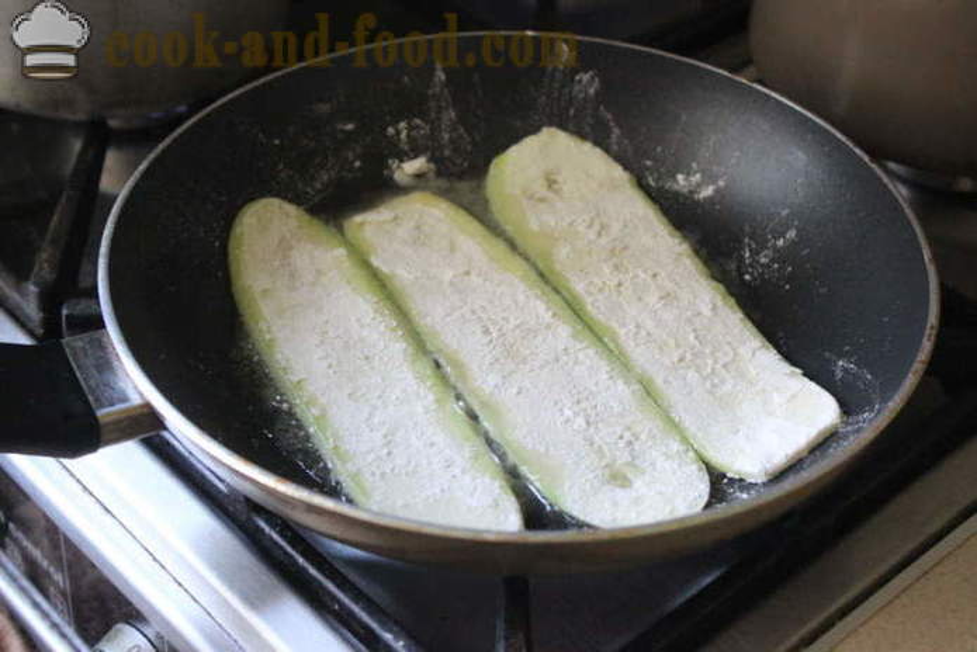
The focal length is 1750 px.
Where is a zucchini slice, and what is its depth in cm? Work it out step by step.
Position in the image: (530, 367)
Opposite edges: (378, 207), (671, 516)
Span in pixels = sqrt((671 - 378)^2 + (516 - 207)^2) = 426 px
Physical span ≈ 14.7 cm
Distance = focal length * physical span / span in pixels = 1750 * 14.7 / 426 = 60.4 cm
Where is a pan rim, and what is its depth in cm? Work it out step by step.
Position in the image: (512, 536)
Opposite edges: (118, 353), (920, 367)
Span in pixels = sqrt((920 - 118)^2 + (367 - 353)^2) = 802 px
Physical span ≈ 22.6 cm
Distance = focal length * physical span / span in pixels = 1750 * 22.6 / 802 = 49.3 cm
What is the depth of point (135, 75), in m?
0.647
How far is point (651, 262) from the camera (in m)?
0.649
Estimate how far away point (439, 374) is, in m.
0.608
